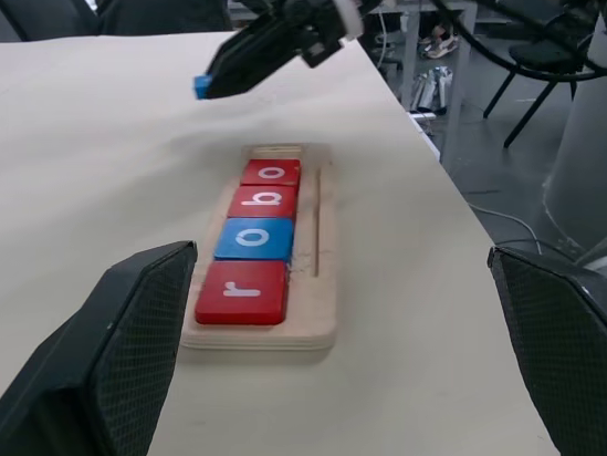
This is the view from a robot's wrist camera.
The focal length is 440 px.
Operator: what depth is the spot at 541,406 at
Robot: about 0.079 meters
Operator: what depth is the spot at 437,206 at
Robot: about 0.233 meters
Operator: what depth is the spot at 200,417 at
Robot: about 0.132 meters
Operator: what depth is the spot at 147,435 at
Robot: about 0.073 meters
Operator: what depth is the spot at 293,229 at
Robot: about 0.203 meters
